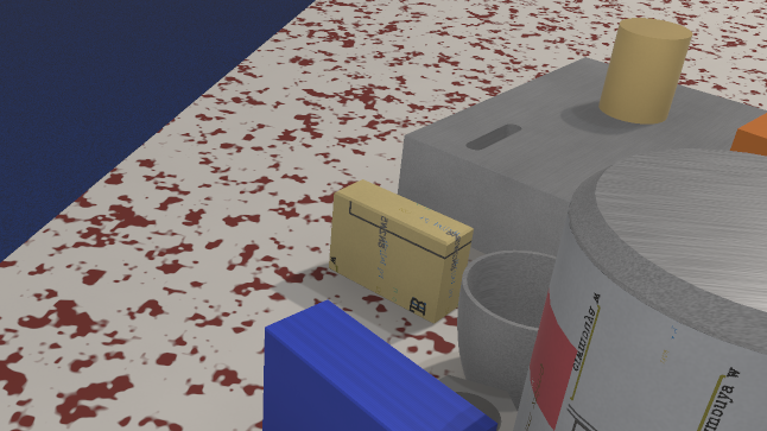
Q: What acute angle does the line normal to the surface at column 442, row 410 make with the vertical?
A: 0°
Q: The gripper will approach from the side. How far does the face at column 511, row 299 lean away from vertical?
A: 9°
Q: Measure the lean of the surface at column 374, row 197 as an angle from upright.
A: 90°
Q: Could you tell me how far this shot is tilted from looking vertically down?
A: 61°
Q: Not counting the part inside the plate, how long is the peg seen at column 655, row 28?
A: 0.039 metres
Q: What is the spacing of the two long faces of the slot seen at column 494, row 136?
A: 0.008 metres
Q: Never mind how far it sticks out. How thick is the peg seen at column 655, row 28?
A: 0.032 metres
